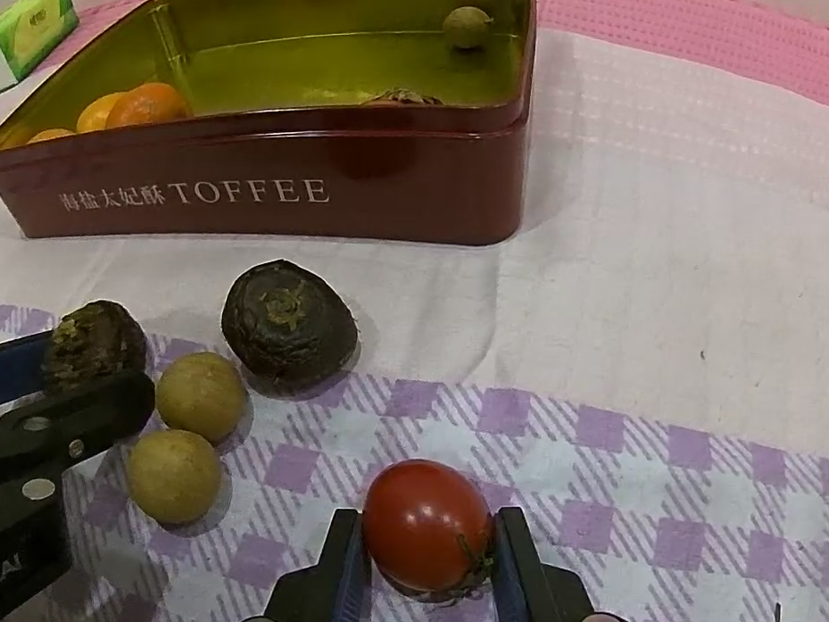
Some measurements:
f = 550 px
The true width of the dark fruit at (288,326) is 3.2 centimetres.
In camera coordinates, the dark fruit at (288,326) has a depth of 14.0 centimetres.
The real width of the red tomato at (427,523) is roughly 2.7 centimetres.
